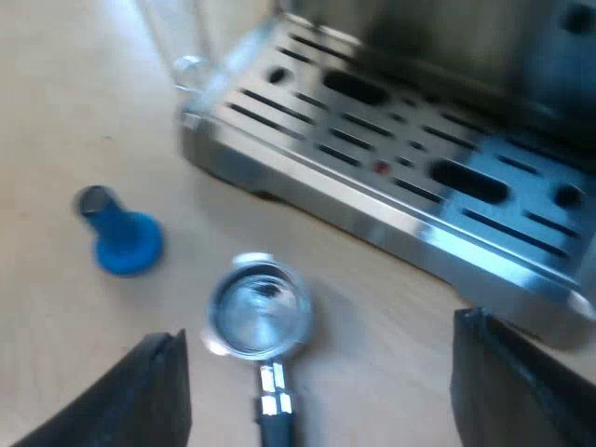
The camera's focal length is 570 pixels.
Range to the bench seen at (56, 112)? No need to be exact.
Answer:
0.51m
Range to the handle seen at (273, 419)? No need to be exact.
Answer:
0.33m
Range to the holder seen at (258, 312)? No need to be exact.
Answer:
0.35m
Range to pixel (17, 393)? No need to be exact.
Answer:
0.39m
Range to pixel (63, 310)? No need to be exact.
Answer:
0.42m
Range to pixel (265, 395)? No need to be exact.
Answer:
0.34m
